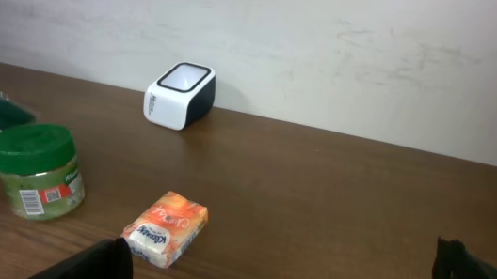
1. On which side, left or right, of the fingers is the orange packet at (160, 234)?
Left
2. How far does the TCP still need to travel forward to reach the level of the orange packet at (160, 234) (cm)?
15.8 centimetres
